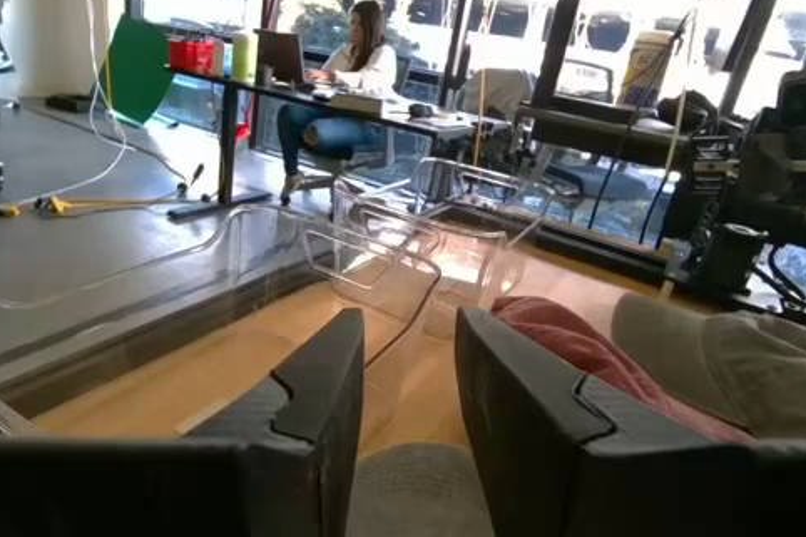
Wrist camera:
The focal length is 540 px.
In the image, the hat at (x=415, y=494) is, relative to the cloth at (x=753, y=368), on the left.
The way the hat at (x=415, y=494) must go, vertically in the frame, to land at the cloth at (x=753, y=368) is up.
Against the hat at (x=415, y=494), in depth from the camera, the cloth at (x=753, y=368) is farther.
